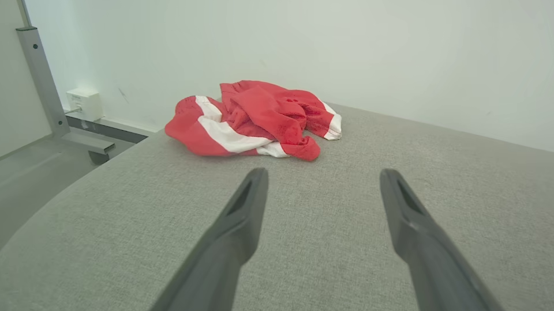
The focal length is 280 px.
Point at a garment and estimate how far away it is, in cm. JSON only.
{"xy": [253, 124], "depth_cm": 33.5}
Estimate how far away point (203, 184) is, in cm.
29.0
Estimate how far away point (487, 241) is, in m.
0.259
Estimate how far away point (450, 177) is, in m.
0.335
